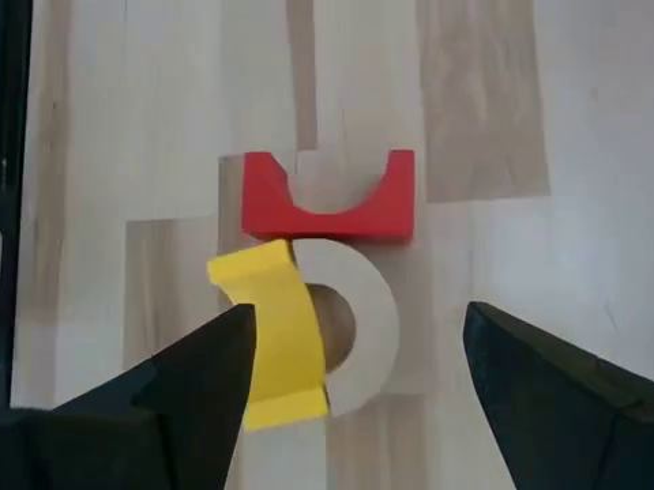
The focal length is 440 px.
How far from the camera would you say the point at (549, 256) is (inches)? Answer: Close to 6.6 in.
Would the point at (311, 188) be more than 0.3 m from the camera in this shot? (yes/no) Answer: No
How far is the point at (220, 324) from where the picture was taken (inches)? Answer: It's 3.6 in away.
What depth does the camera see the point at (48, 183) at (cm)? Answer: 20.0 cm.
